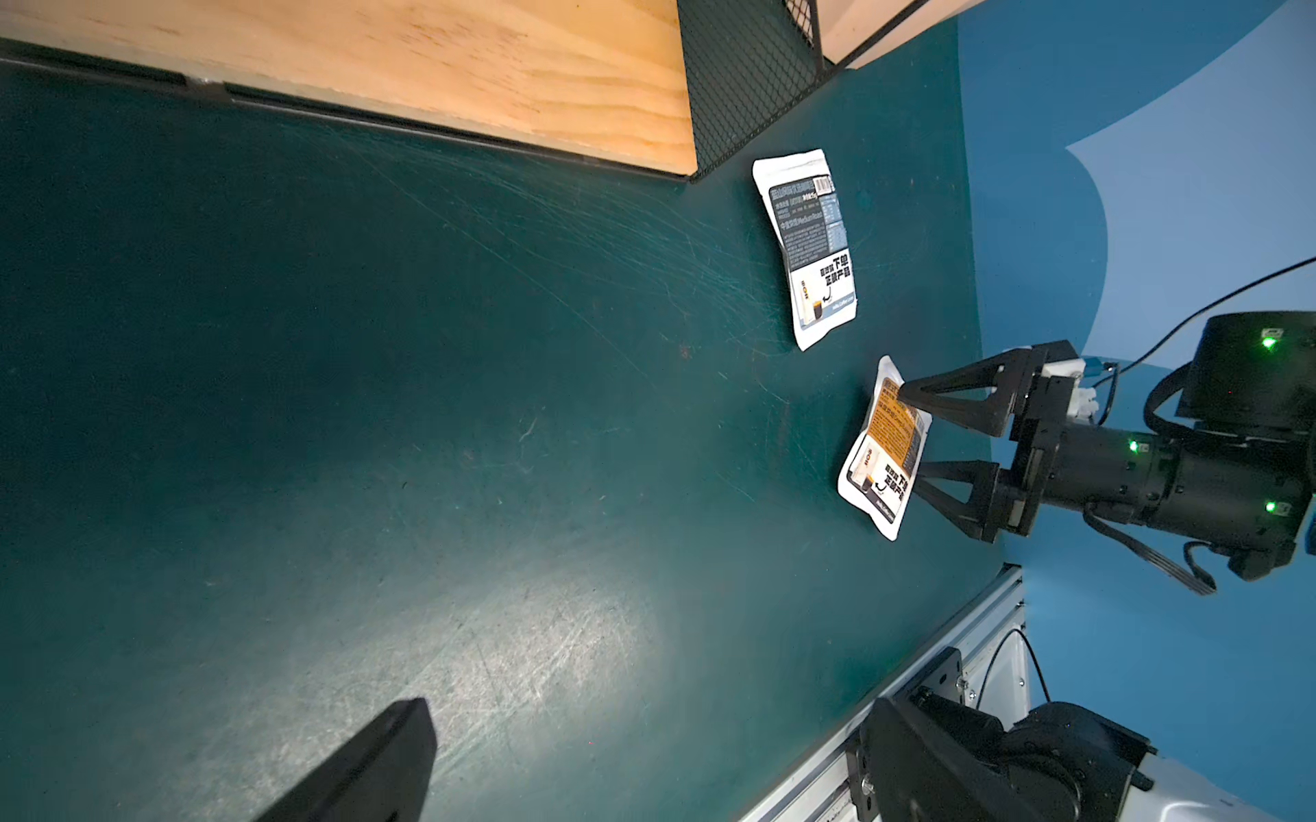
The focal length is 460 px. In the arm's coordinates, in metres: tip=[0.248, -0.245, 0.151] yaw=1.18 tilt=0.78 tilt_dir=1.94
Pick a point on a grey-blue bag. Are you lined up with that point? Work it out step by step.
Grey-blue bag: pixel (807, 245)
Spot straight below the gripper: (471, 567)
Gap right in the picture ≈ 0.224 m
Gap up in the picture ≈ 0.186 m
Picture right, in the arm's axes = (cos(yaw), sin(yaw)) = (cos(1.18), sin(1.18)) = (0.381, 0.925)
Picture up, in the arm's axes = (-sin(yaw), cos(yaw)) = (-0.925, 0.381)
Move = gap right × picture right + gap up × picture up = 0.224 × (0.381, 0.925) + 0.186 × (-0.925, 0.381) = (-0.087, 0.278) m
New position = tip + move = (0.248, -0.245) + (-0.087, 0.278) = (0.161, 0.033) m
Length of the move = √((-0.087)² + 0.278²) = 0.291 m
Lined up (within 0.02 m)? 0.291 ≥ 0.02, so no
